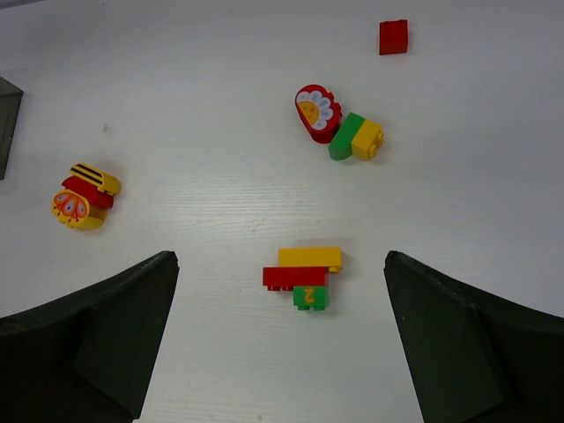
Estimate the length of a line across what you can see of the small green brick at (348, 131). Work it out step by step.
Physical size: about 5.2 cm
Endpoints: (335, 159), (357, 115)
Apparent size = sqrt((357 - 335)^2 + (159 - 115)^2) = 49 px
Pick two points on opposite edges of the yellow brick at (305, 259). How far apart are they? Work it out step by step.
Physical size: about 6.2 cm
Endpoints: (278, 259), (341, 259)
Apparent size = 341 - 278 = 63 px
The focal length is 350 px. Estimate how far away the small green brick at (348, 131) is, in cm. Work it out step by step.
Depth = focal length * physical size / apparent size = 350 * 5.2 / 49 = 37.1 cm
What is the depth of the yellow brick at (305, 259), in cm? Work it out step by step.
Depth = focal length * physical size / apparent size = 350 * 6.2 / 63 = 34.4 cm
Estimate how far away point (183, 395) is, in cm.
37.5
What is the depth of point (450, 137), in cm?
37.1
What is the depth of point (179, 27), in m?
0.502
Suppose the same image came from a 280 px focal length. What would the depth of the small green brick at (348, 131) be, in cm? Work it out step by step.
Depth = focal length * physical size / apparent size = 280 * 5.2 / 49 = 29.7 cm
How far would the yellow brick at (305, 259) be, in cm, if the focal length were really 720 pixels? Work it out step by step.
Depth = focal length * physical size / apparent size = 720 * 6.2 / 63 = 70.9 cm
